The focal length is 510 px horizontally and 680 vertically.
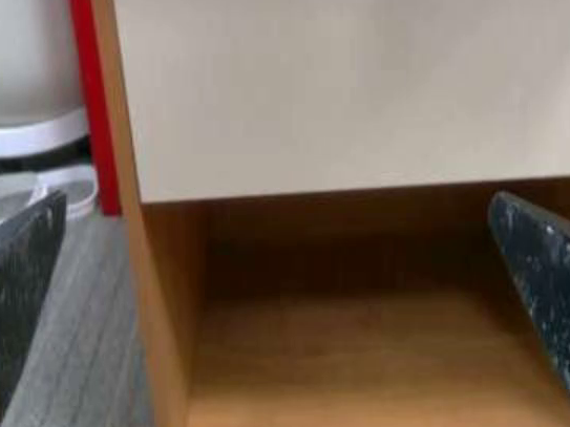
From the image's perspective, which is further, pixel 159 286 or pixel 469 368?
pixel 469 368

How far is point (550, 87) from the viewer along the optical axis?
1.019ft

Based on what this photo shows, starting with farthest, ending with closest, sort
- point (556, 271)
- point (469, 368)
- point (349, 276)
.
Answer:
point (349, 276)
point (469, 368)
point (556, 271)

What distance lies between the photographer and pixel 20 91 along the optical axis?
889mm

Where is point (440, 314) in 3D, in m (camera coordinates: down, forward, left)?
(0.081, 0.572, -0.164)

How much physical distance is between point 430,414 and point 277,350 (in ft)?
0.500

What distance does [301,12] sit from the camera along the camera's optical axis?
0.938 ft

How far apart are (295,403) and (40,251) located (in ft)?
1.336

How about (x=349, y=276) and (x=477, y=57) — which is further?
(x=349, y=276)

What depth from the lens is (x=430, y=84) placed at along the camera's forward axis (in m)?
0.308

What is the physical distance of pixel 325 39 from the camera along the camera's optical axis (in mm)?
293

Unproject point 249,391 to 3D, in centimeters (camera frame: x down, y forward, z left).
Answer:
(12.9, 49.8, 3.6)

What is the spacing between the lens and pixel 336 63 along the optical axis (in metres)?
0.299

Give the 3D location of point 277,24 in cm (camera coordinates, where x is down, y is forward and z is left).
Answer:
(-8.0, 28.8, 0.5)

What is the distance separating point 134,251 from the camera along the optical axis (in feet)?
1.124

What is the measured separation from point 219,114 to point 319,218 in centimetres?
38.1

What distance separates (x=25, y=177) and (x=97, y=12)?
752 mm

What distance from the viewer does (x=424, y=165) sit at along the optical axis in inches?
12.93

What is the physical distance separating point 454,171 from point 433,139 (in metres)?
0.023

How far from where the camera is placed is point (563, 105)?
1.033 ft

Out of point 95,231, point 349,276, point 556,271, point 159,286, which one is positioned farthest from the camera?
point 95,231

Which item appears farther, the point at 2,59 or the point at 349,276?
the point at 2,59
